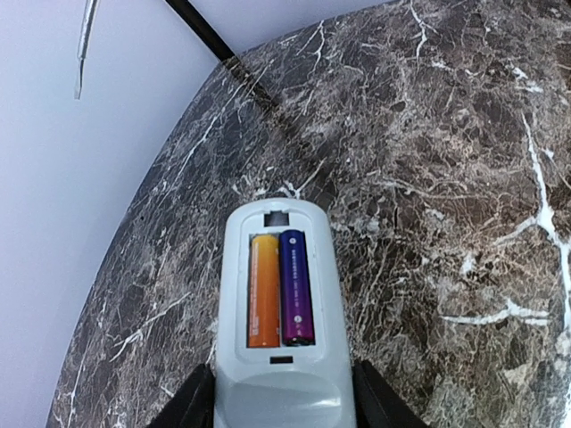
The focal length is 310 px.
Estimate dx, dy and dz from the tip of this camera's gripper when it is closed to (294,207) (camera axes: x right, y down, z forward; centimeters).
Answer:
(0.4, -5.7, 3.3)

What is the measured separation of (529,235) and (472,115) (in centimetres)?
12.3

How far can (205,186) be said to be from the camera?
397 millimetres

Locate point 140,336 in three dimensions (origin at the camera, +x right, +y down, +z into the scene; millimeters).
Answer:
(-164, 144, 320)

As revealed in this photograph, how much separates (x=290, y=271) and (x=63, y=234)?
52.0cm

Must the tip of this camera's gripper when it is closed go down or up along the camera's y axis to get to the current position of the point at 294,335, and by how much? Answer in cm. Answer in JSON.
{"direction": "up", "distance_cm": 1.7}

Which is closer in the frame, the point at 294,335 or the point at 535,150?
the point at 294,335

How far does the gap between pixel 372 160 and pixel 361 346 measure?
160 mm

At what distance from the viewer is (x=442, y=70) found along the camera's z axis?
0.269 meters

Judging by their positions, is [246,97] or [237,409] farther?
[246,97]

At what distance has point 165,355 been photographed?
0.283 m

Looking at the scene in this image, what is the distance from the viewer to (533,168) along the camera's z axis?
17.1 cm

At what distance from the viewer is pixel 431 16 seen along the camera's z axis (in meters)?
0.326

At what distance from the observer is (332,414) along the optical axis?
0.240 feet

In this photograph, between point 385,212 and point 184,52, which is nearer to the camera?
point 385,212

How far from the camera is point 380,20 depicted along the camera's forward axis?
386 mm

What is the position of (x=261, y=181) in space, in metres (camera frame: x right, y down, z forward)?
(-0.018, -0.037, 0.337)

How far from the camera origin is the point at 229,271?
110mm

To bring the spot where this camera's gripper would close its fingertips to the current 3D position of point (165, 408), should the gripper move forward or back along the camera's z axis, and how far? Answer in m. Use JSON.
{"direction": "back", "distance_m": 0.024}

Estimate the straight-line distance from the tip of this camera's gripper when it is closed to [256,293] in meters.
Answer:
0.030

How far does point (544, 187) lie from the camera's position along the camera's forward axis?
0.160 m

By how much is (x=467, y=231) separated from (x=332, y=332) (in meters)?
0.150

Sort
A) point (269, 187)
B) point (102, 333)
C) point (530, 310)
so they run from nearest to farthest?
1. point (530, 310)
2. point (269, 187)
3. point (102, 333)

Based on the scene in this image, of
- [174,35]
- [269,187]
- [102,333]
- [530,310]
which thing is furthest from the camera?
[174,35]

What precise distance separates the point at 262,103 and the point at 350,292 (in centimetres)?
31.8

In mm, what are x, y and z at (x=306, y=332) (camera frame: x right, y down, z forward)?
(9, 36, 89)

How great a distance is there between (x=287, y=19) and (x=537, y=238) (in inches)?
24.38
